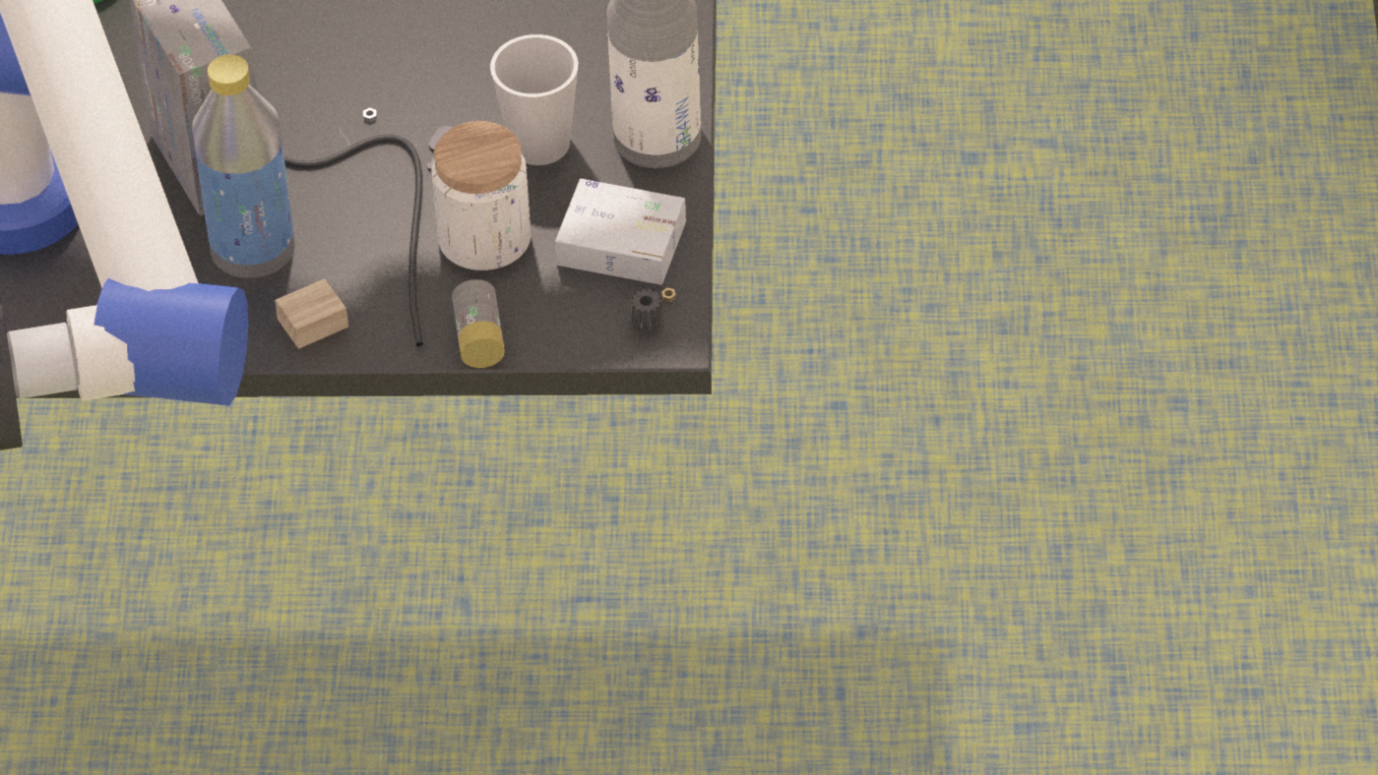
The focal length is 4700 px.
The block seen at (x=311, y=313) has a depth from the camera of 355 cm.
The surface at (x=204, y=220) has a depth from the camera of 364 cm.
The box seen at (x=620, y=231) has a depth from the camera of 359 cm.
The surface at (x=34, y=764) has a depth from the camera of 418 cm.
